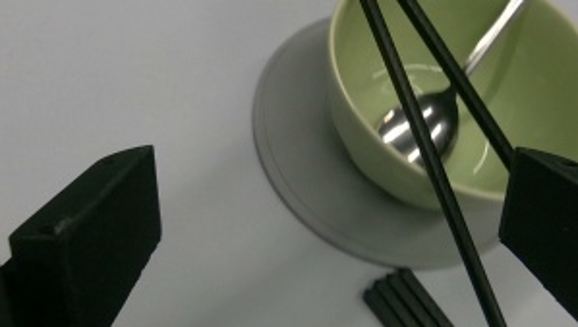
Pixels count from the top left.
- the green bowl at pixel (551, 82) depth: 0.197 m
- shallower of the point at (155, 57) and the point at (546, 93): the point at (546, 93)
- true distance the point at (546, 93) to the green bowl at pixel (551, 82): 0.006 m
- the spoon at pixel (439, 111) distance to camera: 0.197 m
